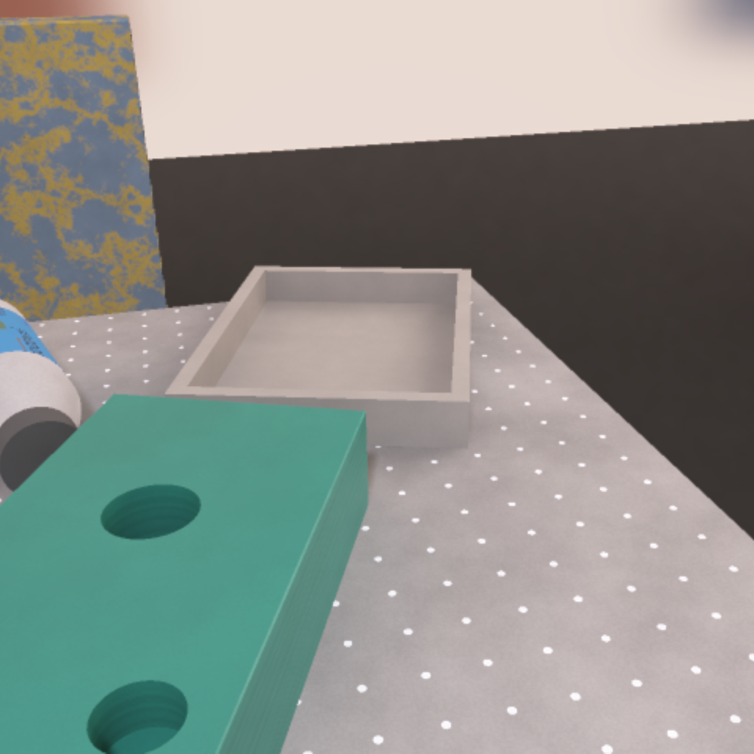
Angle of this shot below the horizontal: 25°
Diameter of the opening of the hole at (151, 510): 2.8 cm
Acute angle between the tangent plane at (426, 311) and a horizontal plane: 0°
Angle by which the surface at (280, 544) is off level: 0°
